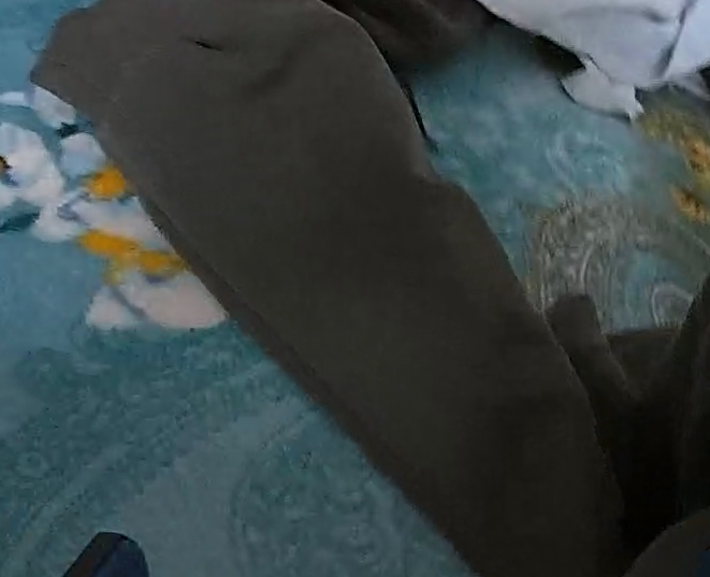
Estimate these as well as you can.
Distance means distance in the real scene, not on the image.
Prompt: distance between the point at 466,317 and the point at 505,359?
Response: 0.7 inches

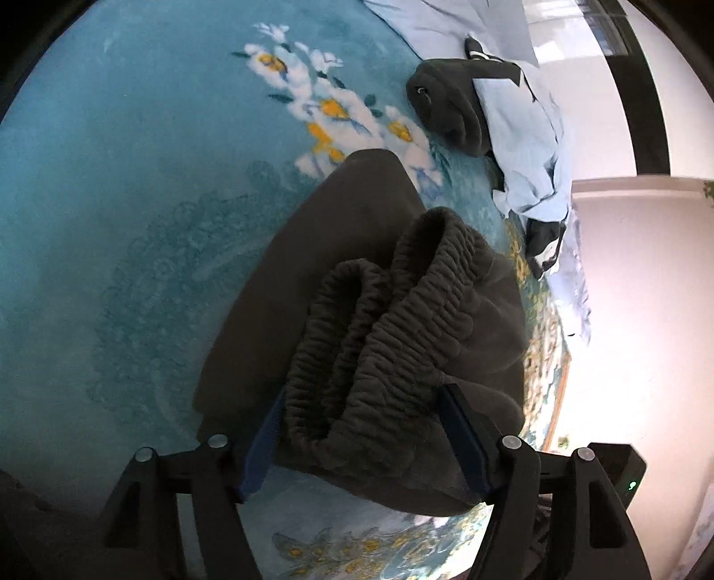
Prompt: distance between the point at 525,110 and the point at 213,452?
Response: 16.8 inches

